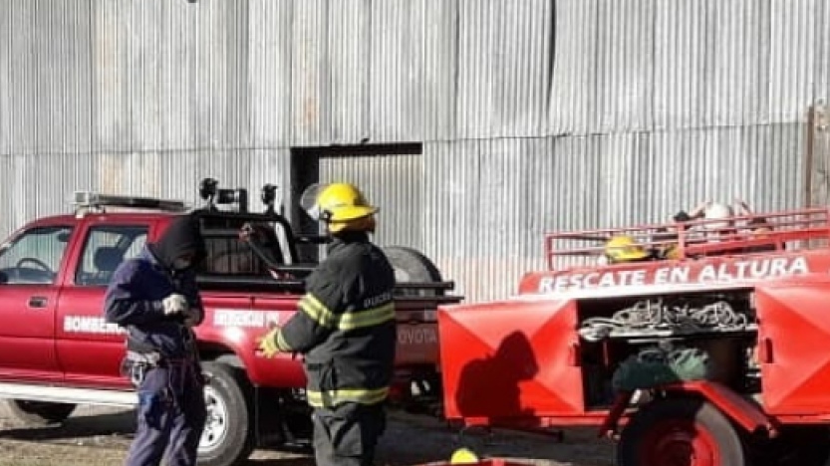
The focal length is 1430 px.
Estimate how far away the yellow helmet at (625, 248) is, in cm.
907.0
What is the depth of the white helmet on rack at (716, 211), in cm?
989.1
